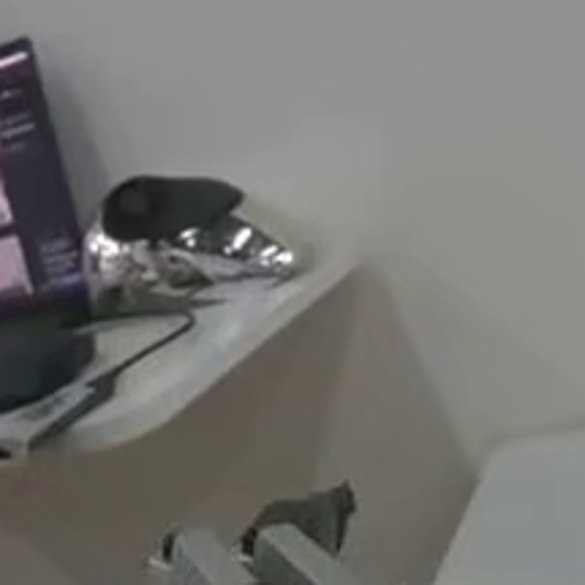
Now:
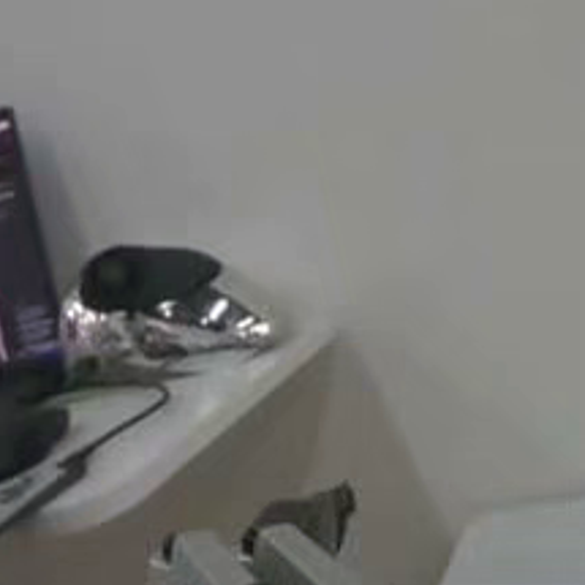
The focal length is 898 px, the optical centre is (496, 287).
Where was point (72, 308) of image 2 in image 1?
[95, 241]
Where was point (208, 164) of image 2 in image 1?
[227, 93]
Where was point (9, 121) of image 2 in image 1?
[27, 51]
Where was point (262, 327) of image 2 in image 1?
[285, 256]
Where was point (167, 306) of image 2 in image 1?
[189, 235]
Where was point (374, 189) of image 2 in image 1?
[394, 116]
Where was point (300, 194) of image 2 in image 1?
[320, 122]
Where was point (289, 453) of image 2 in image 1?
[313, 384]
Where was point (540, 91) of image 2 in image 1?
[563, 12]
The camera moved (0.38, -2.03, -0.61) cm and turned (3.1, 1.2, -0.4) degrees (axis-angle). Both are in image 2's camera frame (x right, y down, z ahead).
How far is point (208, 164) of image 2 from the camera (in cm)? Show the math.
In image 1: (227, 93)
Lens distortion: small
With the camera's turn undone = (227, 93) rotated by (-3.1, -1.2, 0.4) degrees = (210, 140)
Shift in y = 140 - 164 = -24 px
Pixels from centre = 140 - 287 = -147 px
Depth = (focal length × move down - pixels from centre × move ahead) / shift = (898 × (-2.03) - (-147) × (-0.61)) / (-24) = (-1822.94 - 89.67) / (-24) = -1912.61 / (-24) = 79.7 cm
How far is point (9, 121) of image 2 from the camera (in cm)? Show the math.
In image 1: (27, 51)
Lens distortion: small
With the camera's turn undone = (27, 51) rotated by (-3.1, -1.2, 0.4) degrees = (10, 97)
Shift in y = 97 - 121 = -24 px
Pixels from centre = 97 - 287 = -190 px
Depth = (focal length × move down - pixels from centre × move ahead) / shift = (898 × (-2.03) - (-190) × (-0.61)) / (-24) = (-1822.94 - 115.9) / (-24) = -1938.84 / (-24) = 80.8 cm
